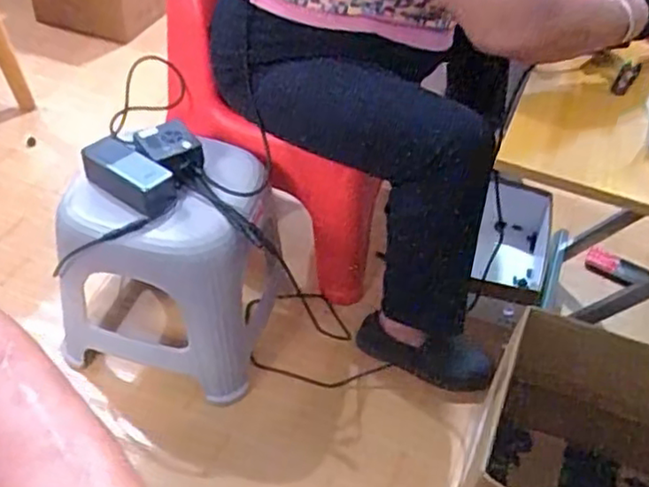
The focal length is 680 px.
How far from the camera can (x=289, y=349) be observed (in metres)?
1.169

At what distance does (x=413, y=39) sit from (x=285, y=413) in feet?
2.038

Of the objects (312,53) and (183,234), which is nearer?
(183,234)

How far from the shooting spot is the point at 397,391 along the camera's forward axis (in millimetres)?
1119

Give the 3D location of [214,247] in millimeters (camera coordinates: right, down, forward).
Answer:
(-150, 6, 929)

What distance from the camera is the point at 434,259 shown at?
3.951 ft

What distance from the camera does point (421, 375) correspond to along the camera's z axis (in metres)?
1.156

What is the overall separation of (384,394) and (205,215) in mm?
418

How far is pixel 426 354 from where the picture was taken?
3.814 feet

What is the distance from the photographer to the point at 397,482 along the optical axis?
39.69 inches

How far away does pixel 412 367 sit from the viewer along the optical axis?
116.0 centimetres

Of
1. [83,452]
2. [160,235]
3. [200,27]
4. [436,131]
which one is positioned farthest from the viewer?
[200,27]

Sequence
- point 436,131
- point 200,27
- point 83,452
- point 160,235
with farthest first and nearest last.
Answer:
point 200,27
point 436,131
point 160,235
point 83,452

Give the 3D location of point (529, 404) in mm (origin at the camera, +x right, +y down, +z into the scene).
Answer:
(319, 250, 1036)

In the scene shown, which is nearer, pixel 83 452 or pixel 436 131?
pixel 83 452

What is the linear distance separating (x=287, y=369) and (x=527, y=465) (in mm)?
426

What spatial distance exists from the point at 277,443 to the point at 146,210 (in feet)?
1.336

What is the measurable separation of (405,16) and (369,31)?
0.061 meters

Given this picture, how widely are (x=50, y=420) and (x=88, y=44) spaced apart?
2004 millimetres

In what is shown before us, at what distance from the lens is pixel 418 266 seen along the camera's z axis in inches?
48.23

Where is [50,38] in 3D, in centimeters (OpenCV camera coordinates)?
(-84.4, -63.3, 212.7)

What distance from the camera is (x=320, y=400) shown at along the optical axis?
1.110 metres

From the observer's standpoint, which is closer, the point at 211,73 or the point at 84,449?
the point at 84,449
